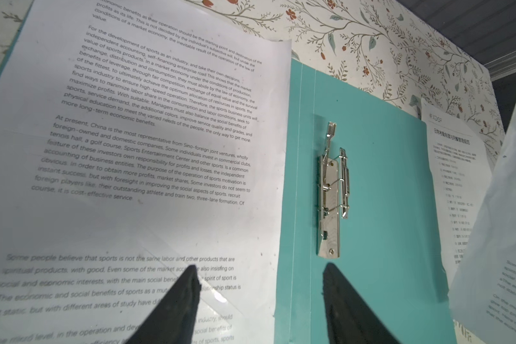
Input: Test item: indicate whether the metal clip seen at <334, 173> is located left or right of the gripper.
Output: Right.
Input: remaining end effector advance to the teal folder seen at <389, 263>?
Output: 11.2 cm.
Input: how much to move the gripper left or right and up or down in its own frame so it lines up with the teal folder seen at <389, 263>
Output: Right 15.6 cm and down 13.7 cm.
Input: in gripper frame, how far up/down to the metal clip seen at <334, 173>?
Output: Down 3.8 cm.
